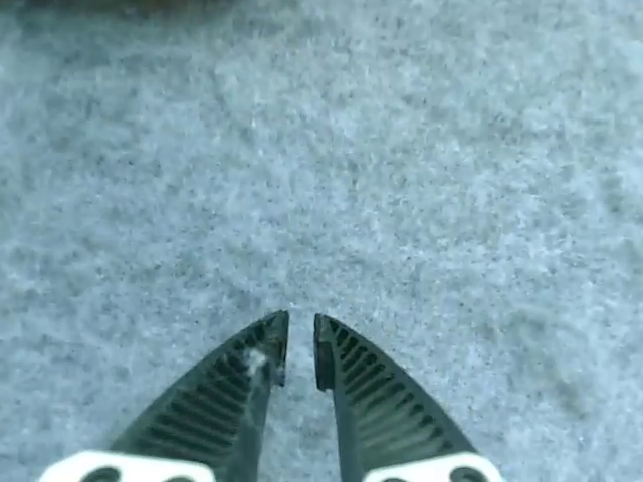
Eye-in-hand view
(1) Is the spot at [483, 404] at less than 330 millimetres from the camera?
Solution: yes
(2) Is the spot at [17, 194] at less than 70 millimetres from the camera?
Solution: no
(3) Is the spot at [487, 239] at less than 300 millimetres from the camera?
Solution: yes
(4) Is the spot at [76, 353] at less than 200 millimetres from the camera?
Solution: yes
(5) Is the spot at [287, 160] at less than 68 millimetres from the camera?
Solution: no
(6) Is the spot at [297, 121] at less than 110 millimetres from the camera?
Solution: no
